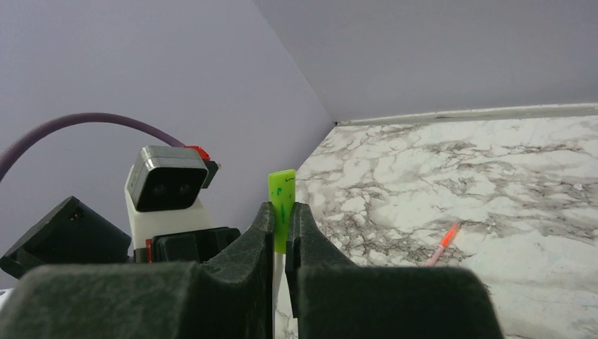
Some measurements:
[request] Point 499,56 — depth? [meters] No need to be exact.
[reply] 0.52 m
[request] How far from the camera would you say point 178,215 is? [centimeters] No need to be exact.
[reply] 22 cm
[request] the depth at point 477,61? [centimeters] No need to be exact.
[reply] 55 cm
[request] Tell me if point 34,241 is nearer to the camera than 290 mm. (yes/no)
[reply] yes
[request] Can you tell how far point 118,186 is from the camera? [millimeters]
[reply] 636 mm
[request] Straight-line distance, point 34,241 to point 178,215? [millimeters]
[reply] 100 mm
